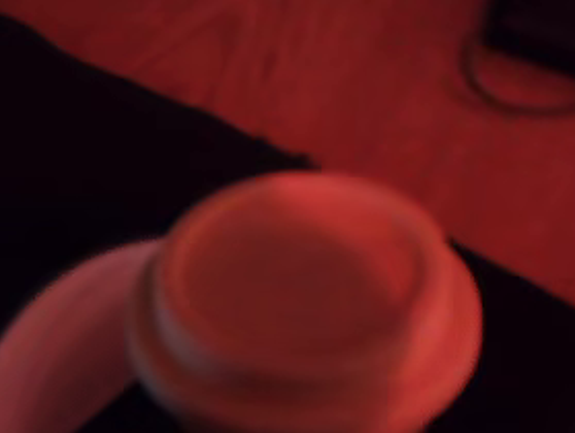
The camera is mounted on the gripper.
Between the spot at <184, 46> and the whitish crescent seen at <34, 392>, which is at greater depth?
Answer:
The spot at <184, 46>
camera to the spot at <116, 17> distance pls
Roughly is fine.
Answer:
32 cm
is the camera less than 50 cm away from the spot at <555, 256>
Yes or no?
Answer:
Yes
How far back from the lens is the spot at <240, 141>? Roughly is fine.
Answer:
30 cm
The spot at <287, 60> is how far from the camera? Roughly is fine.
Answer:
33 cm
Please report the distance between the lens and the spot at <83, 29>. Roughly is fine.
Answer:
32 cm
Could you check if the spot at <559, 207> is closer to the camera than 40 cm? Yes or no?
Answer:
Yes
